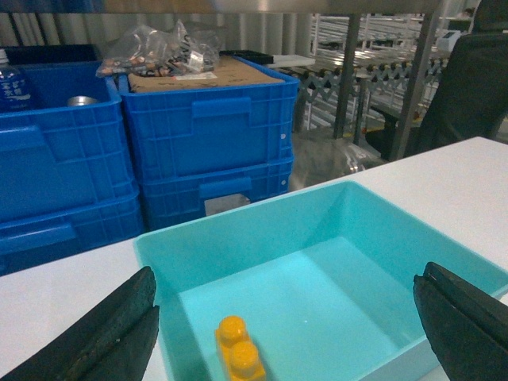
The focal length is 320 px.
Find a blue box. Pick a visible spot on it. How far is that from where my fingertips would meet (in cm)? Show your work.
Where the fingertips would meet: pixel (289, 270), depth: about 10.0 cm
Blue box: pixel (187, 132), depth: about 56.4 cm
Forward = object depth - fingertip depth = 56.4 - 10.0 = 46.4 cm
Right of the fingertips: about -13.9 cm
Down from the fingertips: about -13.8 cm
Straight-line distance = sqrt(forward^2 + right^2 + down^2) = sqrt(46.4^2 + (-13.9)^2 + (-13.8)^2) = 50.4 cm
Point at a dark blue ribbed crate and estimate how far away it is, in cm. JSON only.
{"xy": [170, 202], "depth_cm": 61.2}
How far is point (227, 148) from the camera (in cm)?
61.1
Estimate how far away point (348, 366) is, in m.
0.333
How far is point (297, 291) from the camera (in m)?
0.421
